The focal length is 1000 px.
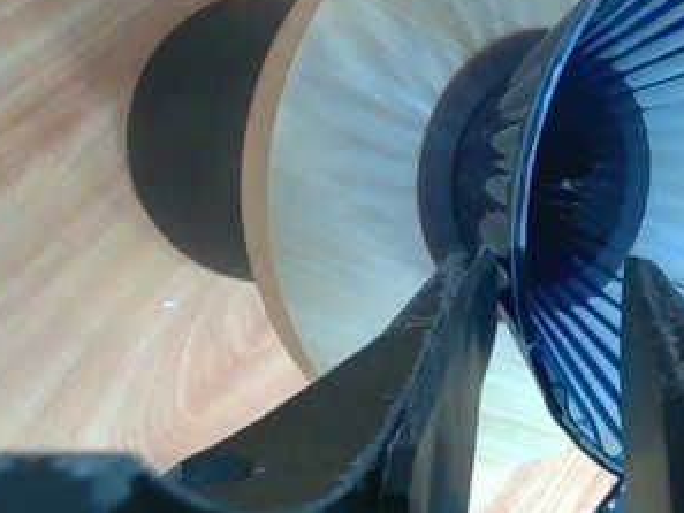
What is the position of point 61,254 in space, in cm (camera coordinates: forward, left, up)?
(30.6, 7.7, 0.2)

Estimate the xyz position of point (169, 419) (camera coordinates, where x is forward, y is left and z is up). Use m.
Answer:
(0.329, 0.050, -0.049)

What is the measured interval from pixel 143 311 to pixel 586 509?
21.0 cm

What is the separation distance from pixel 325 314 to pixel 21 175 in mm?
145

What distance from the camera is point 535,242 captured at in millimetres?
209

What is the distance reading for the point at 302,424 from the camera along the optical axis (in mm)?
89

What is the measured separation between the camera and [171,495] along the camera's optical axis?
0.132ft

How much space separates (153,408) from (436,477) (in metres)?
0.244

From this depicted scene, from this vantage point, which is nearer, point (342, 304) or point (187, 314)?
point (342, 304)

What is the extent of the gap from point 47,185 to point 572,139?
15.8cm

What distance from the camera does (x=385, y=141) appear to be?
0.595 feet

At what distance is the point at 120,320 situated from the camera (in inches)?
12.48

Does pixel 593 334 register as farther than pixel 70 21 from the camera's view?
No

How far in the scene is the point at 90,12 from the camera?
0.297m

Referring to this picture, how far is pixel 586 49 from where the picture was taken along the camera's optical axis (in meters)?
0.187

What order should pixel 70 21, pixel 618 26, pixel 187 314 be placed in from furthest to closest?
pixel 187 314 → pixel 70 21 → pixel 618 26

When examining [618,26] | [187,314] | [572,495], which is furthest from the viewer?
[572,495]

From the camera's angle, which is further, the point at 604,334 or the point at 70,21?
the point at 70,21

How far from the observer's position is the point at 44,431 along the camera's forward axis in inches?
12.30

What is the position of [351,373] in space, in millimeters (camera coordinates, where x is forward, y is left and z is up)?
(101, -1, -11)

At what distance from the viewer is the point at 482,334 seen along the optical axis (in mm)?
137

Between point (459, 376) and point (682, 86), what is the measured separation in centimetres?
10.8

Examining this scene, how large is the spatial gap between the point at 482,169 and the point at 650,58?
0.043m
